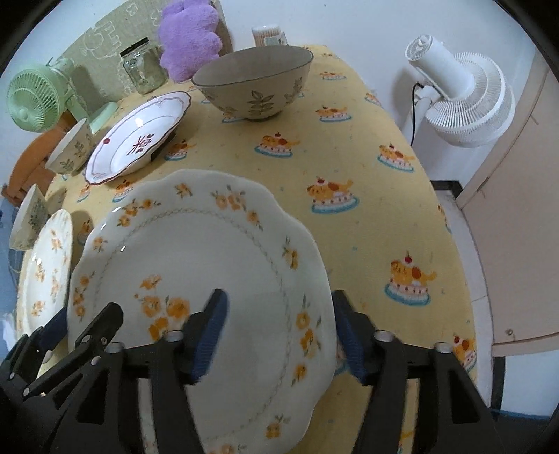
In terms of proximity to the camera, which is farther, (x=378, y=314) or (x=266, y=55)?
(x=266, y=55)

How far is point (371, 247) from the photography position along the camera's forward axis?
0.140 metres

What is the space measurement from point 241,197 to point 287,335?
0.086 metres

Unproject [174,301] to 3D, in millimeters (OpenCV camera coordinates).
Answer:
(-73, 44, 135)

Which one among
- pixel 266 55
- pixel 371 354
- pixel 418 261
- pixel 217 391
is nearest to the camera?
pixel 371 354

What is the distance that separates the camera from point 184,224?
14.6cm

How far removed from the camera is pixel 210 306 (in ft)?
0.318

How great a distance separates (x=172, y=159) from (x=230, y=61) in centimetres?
13.9

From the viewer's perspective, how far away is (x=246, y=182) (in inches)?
5.16

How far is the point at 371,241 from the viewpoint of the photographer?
0.142 metres

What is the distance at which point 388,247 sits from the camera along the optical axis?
5.44 inches

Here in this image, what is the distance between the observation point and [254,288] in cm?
12.6

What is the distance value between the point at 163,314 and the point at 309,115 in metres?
0.236

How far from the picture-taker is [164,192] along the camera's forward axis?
143 mm

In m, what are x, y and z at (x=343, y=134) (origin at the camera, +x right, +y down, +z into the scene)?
(0.065, -0.104, 0.189)

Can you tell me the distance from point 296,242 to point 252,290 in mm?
41

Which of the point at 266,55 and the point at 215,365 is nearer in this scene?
the point at 215,365

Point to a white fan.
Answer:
(465, 98)
